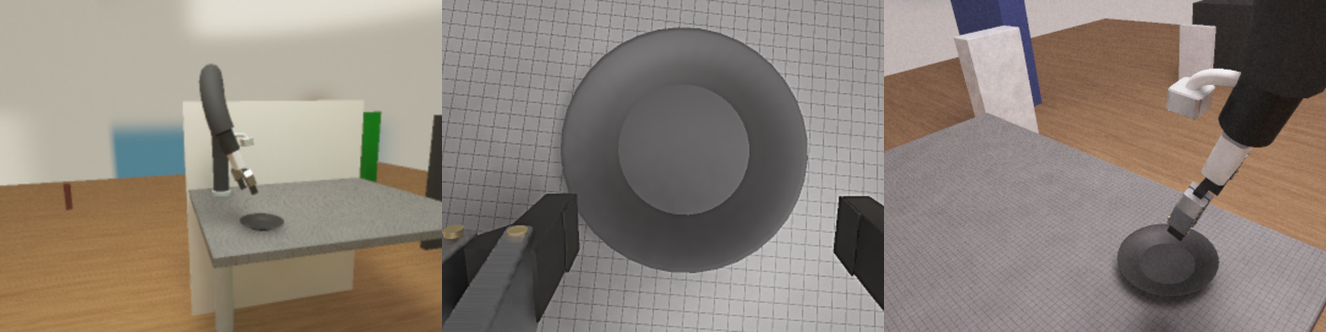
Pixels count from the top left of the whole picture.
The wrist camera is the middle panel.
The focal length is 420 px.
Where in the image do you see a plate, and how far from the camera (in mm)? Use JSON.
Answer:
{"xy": [684, 150], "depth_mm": 251}

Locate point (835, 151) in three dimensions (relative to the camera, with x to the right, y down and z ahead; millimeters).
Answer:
(107, -9, 259)

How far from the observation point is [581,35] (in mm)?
260

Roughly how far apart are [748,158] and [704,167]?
0.089ft

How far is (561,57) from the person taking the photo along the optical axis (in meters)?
0.258

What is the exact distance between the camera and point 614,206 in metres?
0.238

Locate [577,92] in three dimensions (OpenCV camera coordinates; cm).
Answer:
(-4.9, -4.2, 23.9)

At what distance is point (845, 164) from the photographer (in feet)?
0.848

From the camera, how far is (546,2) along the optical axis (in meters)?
0.261

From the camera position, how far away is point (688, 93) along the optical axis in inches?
10.03

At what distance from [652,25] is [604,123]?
7.1 centimetres

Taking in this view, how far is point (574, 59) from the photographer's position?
0.258m

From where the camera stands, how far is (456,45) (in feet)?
0.838
